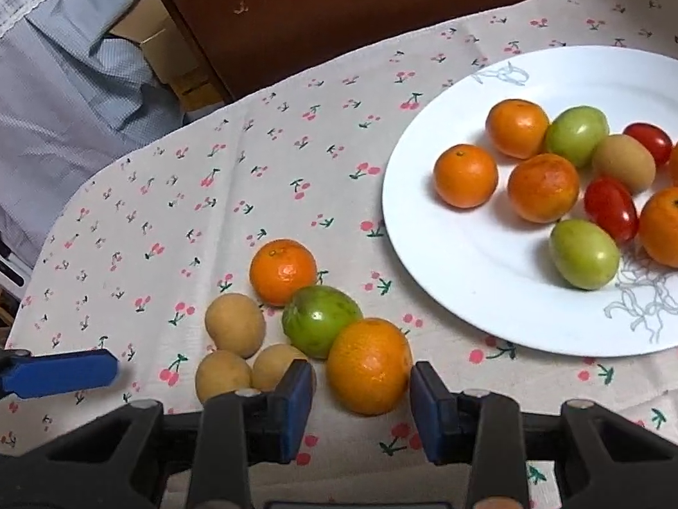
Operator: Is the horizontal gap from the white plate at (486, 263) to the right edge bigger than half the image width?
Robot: no
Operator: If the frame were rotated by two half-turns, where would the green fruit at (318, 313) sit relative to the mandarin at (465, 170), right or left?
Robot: left
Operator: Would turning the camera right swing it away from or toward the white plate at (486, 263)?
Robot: toward
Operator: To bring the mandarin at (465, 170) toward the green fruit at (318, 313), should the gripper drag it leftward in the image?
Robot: yes
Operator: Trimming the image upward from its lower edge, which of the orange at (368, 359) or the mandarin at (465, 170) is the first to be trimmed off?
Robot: the orange
